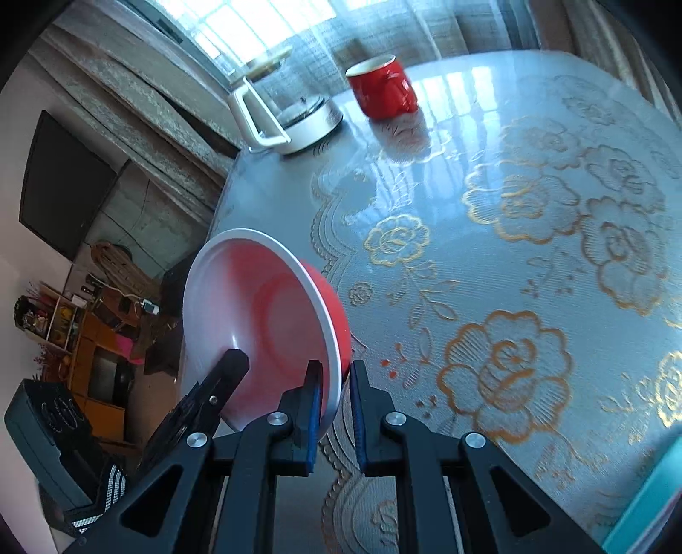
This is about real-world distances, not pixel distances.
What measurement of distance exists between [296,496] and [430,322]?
6.35 inches

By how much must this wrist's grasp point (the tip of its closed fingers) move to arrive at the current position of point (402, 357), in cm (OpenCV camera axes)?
(4.3, 0.4, 3.7)

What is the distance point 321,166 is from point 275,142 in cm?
8.3

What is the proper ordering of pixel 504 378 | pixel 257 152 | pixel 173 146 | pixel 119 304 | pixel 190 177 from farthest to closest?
pixel 119 304 → pixel 190 177 → pixel 173 146 → pixel 257 152 → pixel 504 378

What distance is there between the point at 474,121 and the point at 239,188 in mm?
392

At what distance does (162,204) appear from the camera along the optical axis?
96.8cm

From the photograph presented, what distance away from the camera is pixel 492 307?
0.492 feet

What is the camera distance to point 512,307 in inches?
5.62

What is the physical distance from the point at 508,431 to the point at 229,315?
188mm

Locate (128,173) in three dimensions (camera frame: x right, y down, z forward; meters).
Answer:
(-0.908, -0.541, 0.781)

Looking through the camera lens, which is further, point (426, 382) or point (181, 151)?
point (181, 151)

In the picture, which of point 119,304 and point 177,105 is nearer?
point 177,105

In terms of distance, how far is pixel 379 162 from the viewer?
0.268 m

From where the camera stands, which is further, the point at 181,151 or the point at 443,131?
the point at 181,151

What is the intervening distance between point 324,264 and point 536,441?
218 millimetres

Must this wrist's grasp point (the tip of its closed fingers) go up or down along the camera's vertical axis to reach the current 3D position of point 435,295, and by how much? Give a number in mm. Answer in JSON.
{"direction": "up", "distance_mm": 37}

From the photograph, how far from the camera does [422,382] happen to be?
0.153 meters

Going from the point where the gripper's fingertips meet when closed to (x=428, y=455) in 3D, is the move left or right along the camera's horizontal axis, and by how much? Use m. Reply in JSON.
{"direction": "right", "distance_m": 0.025}

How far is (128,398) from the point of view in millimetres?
1798

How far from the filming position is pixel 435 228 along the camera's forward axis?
19.7 centimetres

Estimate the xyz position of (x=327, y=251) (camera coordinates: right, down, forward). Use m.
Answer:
(-0.007, -0.042, 0.241)

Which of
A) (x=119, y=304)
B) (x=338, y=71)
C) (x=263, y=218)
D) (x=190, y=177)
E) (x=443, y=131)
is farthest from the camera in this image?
(x=119, y=304)

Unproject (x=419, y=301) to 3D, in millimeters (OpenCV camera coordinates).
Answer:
(59, 4, 178)

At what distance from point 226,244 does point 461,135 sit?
274 millimetres

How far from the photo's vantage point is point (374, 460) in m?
0.064

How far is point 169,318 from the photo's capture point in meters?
1.155

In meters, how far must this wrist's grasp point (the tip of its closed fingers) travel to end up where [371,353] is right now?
0.055
